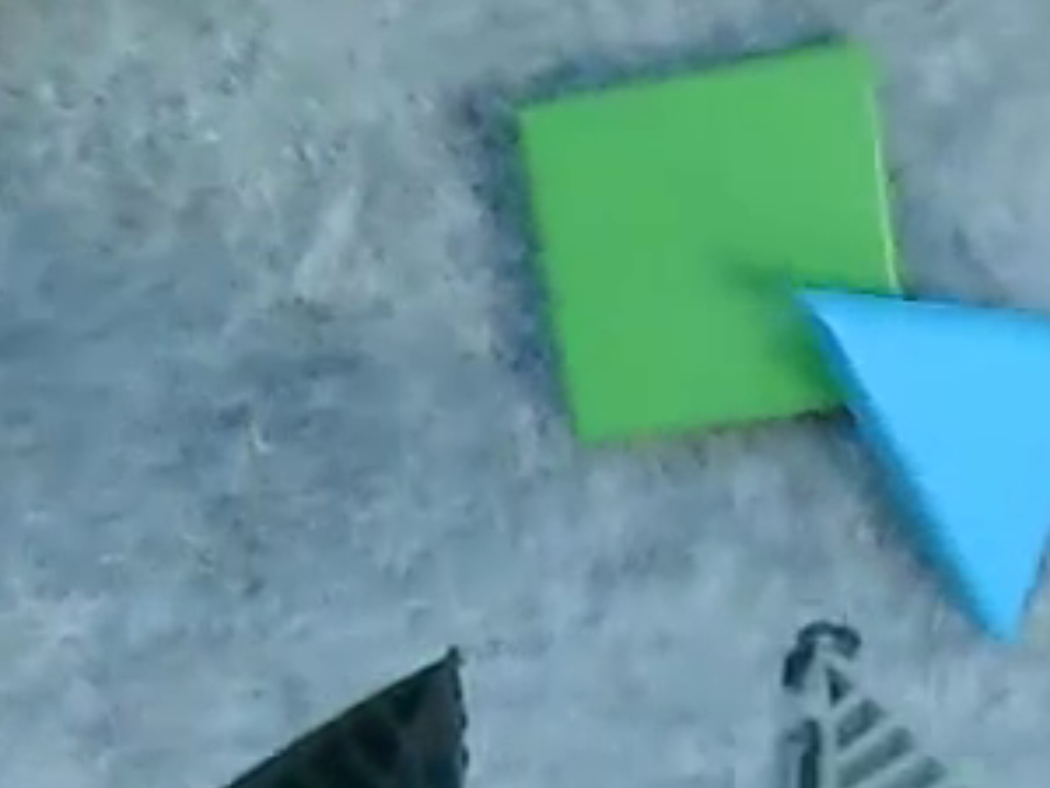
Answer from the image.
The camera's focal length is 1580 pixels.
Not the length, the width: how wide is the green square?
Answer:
Close to 3.4 cm.
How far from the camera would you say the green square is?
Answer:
About 15.6 cm.
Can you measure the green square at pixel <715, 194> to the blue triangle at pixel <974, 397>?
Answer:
Roughly 3.2 cm.
